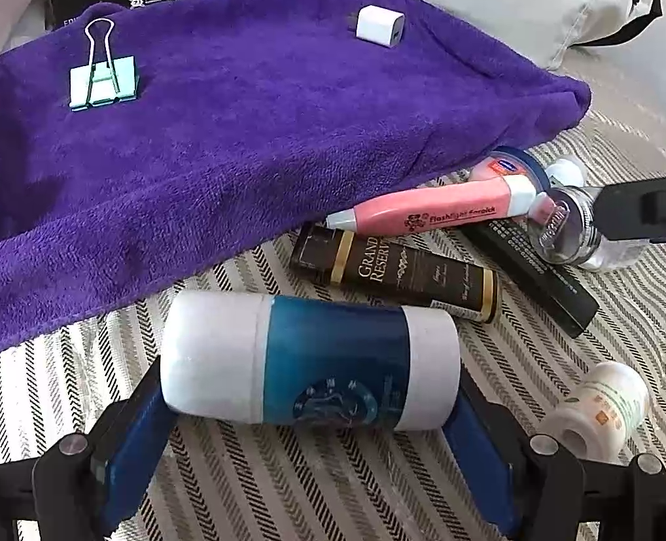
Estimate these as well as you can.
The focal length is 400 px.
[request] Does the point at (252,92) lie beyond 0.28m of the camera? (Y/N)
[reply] N.
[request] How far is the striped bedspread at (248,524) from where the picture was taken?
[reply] 0.094m.
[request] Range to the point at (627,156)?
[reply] 0.249m.
